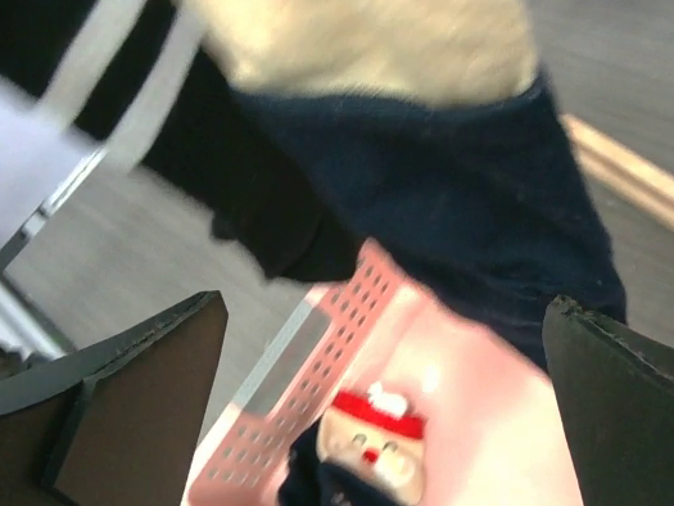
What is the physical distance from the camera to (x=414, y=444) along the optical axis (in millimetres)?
372

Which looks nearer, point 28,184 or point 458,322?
point 458,322

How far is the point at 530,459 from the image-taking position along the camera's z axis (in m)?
0.347

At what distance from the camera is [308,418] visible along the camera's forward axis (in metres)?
0.409

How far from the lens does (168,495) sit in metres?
0.119

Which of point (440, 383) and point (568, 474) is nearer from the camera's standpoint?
point (568, 474)

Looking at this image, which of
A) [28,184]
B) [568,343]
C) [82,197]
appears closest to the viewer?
[568,343]

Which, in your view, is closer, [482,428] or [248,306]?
[482,428]

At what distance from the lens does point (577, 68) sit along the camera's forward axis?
0.454 m

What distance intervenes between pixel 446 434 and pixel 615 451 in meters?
0.288

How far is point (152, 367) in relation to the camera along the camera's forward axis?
0.110 meters

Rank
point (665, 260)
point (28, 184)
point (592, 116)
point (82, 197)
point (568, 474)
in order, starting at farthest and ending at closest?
point (28, 184)
point (82, 197)
point (592, 116)
point (665, 260)
point (568, 474)

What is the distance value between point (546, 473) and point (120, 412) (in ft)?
1.036

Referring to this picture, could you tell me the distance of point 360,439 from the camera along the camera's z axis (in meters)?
0.380

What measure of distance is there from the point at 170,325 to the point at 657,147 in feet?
1.337

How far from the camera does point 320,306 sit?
0.362m

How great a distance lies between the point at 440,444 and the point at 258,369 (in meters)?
0.133

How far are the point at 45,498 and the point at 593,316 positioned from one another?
10.5 cm

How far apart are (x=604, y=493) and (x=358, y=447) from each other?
0.943 ft

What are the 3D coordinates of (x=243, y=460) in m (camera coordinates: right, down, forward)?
(-0.059, 0.134, 0.369)

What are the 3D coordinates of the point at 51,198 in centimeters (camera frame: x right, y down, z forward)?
(-31.1, -6.0, 63.9)

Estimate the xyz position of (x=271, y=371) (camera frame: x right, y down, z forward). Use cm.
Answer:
(-4.0, 7.4, 35.3)

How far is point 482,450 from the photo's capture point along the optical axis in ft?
1.183
